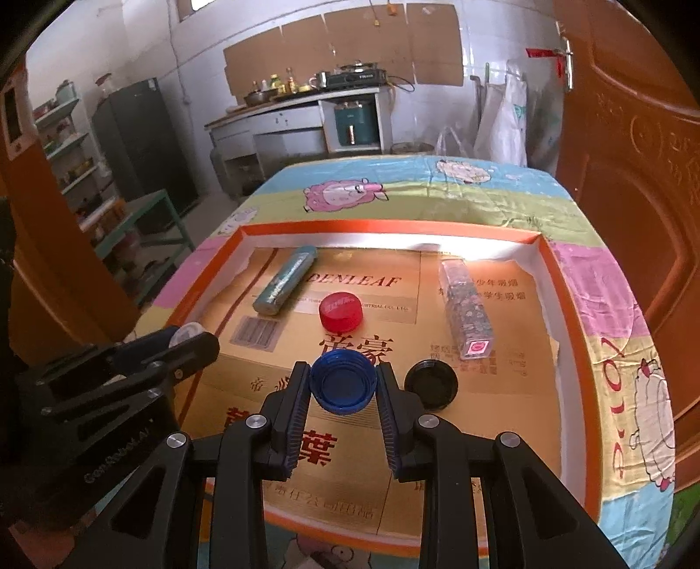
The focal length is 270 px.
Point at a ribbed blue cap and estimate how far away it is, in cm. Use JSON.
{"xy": [343, 386], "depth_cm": 11.6}
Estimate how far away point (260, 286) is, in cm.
23.6
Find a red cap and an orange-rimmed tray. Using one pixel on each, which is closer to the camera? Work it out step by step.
Red cap: at (341, 310), depth: about 18.2 cm
Orange-rimmed tray: at (558, 283), depth: about 15.4 cm
Compare the depths: 15.4 < 18.2
Closer: orange-rimmed tray
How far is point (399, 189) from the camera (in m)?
0.337
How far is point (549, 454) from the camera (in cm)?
10.3
